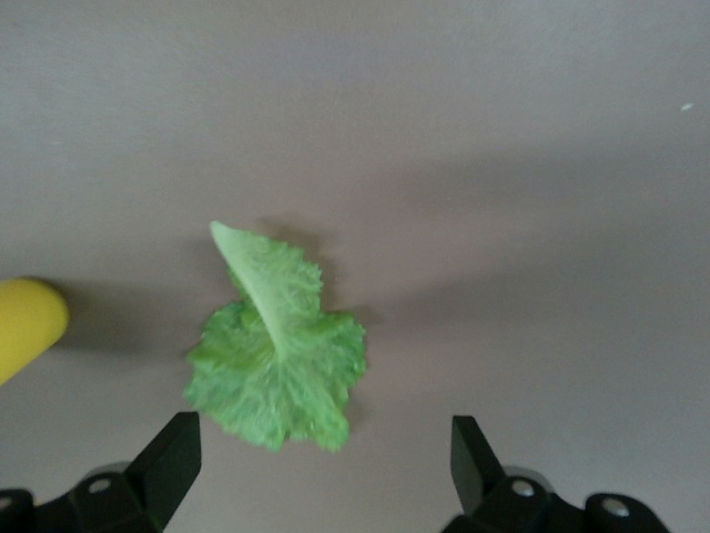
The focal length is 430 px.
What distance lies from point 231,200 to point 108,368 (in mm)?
142

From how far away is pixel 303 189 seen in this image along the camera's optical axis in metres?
0.255

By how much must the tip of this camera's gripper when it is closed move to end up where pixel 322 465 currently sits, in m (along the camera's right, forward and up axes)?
(-0.016, 0.156, -0.088)

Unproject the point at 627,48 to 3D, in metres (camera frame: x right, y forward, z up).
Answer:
(0.155, 0.244, 0.126)

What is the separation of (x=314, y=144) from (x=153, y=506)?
192 mm

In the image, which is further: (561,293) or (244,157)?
(561,293)

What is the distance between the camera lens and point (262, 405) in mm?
282

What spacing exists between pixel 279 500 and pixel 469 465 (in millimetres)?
256

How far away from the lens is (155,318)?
27.3 centimetres

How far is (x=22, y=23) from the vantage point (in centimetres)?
21.9

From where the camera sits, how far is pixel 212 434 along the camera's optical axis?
304 mm

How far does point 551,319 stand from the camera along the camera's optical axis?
0.295m

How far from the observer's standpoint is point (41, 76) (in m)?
0.226

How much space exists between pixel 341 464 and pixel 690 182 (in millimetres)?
306

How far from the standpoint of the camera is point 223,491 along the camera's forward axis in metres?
0.321

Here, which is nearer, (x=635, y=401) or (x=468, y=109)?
(x=468, y=109)

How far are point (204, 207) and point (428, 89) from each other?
14.7 cm

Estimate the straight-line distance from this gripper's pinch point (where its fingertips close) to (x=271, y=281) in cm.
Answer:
9.8

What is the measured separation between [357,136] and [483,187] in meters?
0.083

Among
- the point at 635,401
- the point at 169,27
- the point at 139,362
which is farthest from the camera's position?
the point at 635,401

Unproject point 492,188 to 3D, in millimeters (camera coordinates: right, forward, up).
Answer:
(83, 264, 49)

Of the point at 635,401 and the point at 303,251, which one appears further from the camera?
the point at 635,401

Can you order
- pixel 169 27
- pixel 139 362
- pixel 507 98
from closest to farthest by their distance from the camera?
pixel 169 27 → pixel 507 98 → pixel 139 362

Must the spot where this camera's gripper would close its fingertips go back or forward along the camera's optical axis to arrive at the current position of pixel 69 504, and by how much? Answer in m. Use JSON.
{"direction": "back", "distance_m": 0.063}

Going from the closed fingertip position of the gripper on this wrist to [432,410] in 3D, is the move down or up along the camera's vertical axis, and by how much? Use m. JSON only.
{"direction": "down", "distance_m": 0.043}

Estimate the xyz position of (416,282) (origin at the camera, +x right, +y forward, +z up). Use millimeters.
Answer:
(38, 279, -9)

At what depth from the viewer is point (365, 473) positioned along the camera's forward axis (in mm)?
325
